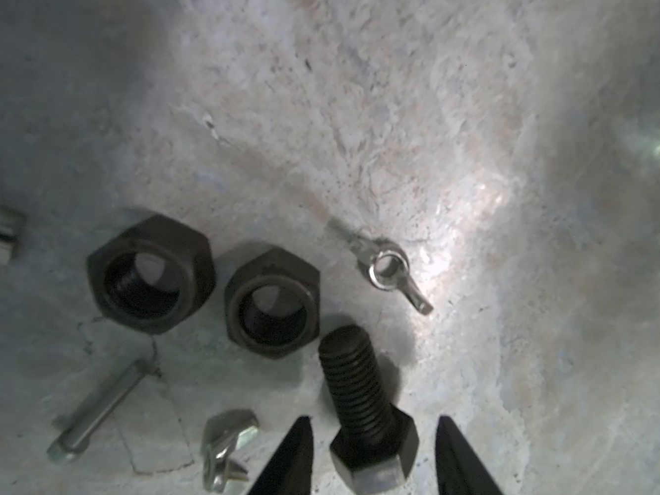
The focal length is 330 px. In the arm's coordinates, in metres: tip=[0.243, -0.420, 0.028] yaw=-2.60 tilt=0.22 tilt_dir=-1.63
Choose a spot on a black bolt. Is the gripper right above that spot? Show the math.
Black bolt: pixel (366, 415)
Where the gripper would land: (376, 419)
Gap right in the picture: about -0.003 m
Gap up in the picture: about 0.001 m
Picture right, in the arm's axes = (cos(yaw), sin(yaw)) = (cos(-2.60), sin(-2.60)) = (-0.857, -0.516)
Picture up, in the arm's axes = (-sin(yaw), cos(yaw)) = (0.516, -0.857)
Move = gap right * picture right + gap up * picture up = -0.003 * (-0.857, -0.516) + 0.001 * (0.516, -0.857) = (0.003, 0.001) m
Goal = tip + move = (0.243, -0.420) + (0.003, 0.001) = (0.246, -0.419) m
Length of the move = sqrt(0.003^2 + 0.001^2) = 0.003 m
Lined up (within 0.02 m)? 0.003 < 0.02, so yes
